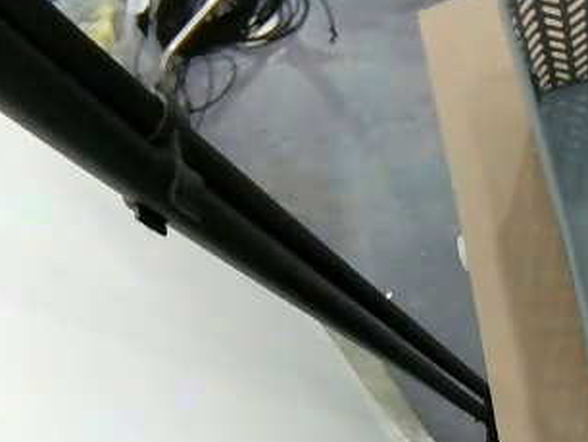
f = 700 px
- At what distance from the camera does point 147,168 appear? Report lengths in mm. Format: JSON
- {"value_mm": 299}
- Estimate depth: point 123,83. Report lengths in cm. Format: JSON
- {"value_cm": 30.7}
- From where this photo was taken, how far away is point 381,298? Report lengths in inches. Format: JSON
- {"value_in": 24.0}
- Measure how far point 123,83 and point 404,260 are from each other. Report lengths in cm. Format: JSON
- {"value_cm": 121.9}
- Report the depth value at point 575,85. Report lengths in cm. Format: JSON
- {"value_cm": 50.3}
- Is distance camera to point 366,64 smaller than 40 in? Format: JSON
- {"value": false}
